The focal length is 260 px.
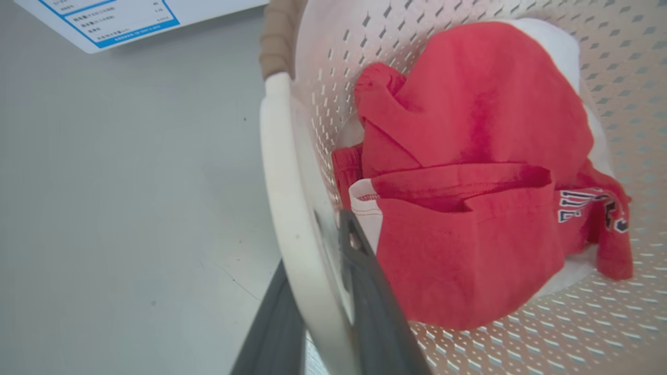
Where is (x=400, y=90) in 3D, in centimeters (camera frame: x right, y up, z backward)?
(4.5, 7.0, -16.5)

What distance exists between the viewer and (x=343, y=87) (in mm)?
156

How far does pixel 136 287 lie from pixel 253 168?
0.507 ft

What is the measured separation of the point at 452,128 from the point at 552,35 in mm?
104

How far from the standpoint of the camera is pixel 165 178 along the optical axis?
23.5 centimetres

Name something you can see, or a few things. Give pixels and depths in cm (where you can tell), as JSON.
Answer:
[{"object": "blue printed label", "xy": [105, 21], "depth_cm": 19.0}, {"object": "handle", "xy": [278, 40]}]

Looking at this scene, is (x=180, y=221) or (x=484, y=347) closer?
(x=484, y=347)

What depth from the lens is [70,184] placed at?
0.757 ft

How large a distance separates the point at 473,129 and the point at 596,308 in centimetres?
15.2

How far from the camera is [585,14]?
6.50 inches

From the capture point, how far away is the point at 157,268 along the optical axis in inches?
9.11

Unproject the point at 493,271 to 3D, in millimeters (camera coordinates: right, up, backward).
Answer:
(96, -44, -149)

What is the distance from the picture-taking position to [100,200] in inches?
9.10

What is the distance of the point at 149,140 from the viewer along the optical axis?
236 mm

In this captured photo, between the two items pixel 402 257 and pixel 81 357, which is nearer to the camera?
pixel 402 257

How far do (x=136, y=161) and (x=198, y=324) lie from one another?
0.163m

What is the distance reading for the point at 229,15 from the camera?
240 mm

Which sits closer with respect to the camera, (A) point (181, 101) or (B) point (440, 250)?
(B) point (440, 250)
